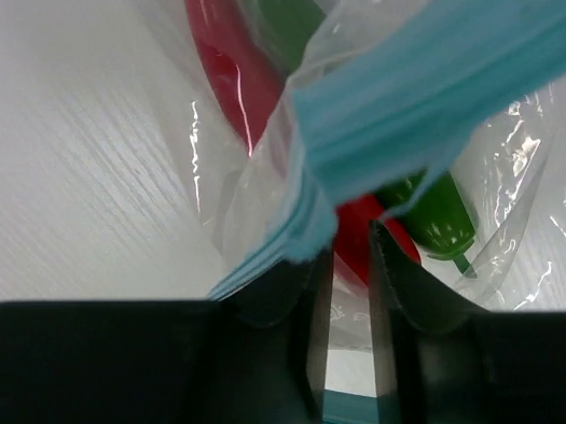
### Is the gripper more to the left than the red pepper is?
no

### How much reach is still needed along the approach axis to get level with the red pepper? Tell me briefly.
0.047 metres more.

